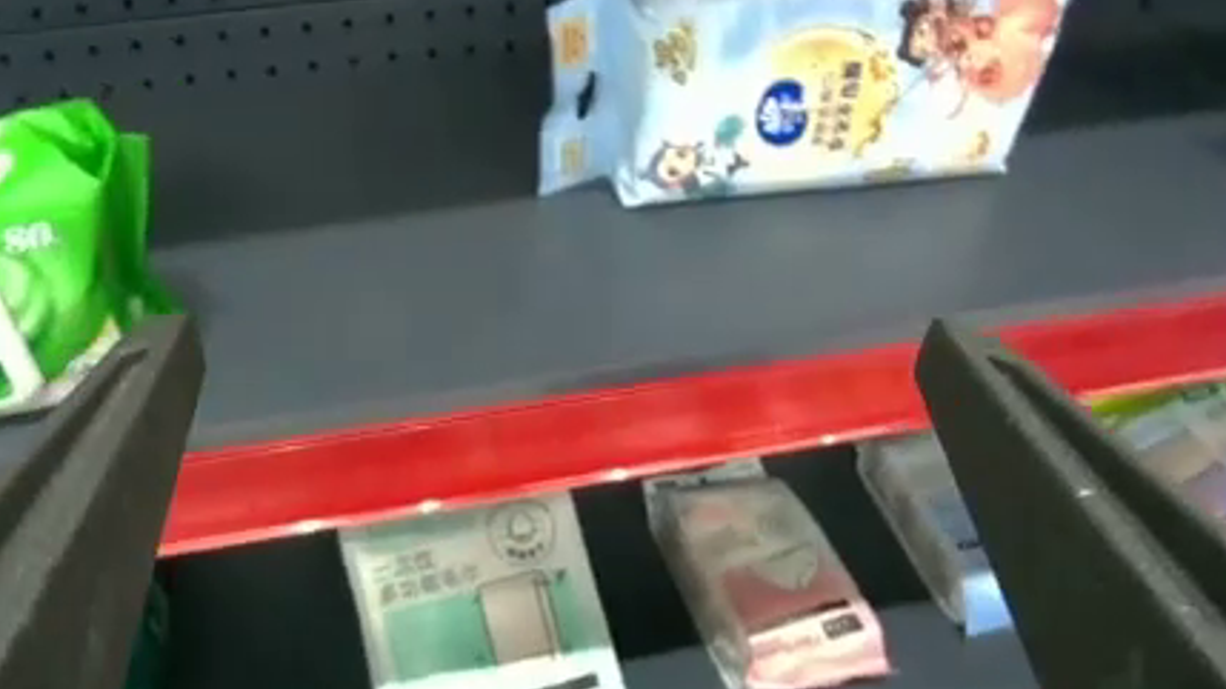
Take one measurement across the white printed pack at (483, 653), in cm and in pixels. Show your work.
Real size ≈ 16.1 cm
Endpoints: (373, 677), (604, 627)
Size in pixels = √((604 - 373)² + (677 - 627)²) = 236 px
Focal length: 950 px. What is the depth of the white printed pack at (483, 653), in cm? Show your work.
Distance from the camera = focal length × real size / size in pixels = 950 × 16.1 / 236 = 64.8 cm
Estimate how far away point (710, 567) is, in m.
0.727
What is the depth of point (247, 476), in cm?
32.3
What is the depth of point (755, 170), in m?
0.433
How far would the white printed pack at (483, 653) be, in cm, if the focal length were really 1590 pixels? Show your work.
Distance from the camera = focal length × real size / size in pixels = 1590 × 16.1 / 236 = 108.5 cm
